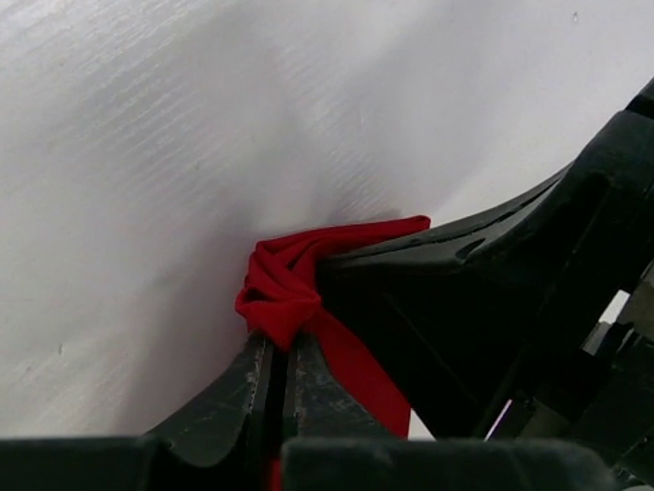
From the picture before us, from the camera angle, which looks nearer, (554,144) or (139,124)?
(139,124)

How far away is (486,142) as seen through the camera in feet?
0.769

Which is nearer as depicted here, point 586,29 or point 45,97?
point 45,97

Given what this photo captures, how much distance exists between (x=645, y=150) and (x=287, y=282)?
0.332 feet

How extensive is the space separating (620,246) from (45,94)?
0.134m

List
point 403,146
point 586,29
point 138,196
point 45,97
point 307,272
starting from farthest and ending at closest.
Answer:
point 586,29 > point 403,146 > point 307,272 > point 138,196 > point 45,97

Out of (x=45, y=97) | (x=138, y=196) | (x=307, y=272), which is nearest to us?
(x=45, y=97)

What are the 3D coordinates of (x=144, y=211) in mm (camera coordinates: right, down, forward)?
(-54, -10, 156)

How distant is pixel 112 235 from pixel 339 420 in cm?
10.1

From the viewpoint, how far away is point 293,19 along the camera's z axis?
16.7 cm

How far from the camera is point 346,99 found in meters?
0.187

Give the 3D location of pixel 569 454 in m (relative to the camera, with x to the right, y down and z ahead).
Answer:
(0.015, 0.013, 0.033)

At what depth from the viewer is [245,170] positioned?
171mm

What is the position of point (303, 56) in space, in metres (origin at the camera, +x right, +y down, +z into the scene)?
(-0.008, -0.060, 0.173)

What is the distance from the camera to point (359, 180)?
0.200 metres

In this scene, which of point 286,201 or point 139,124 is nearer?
point 139,124

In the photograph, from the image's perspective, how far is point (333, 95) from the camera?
0.183m

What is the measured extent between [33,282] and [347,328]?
96 millimetres

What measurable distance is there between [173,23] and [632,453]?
0.500ft

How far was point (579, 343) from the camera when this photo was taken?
0.108 meters

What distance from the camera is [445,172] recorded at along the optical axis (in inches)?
8.87

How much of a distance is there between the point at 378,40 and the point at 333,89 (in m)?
0.024

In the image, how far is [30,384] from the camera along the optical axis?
0.149 metres
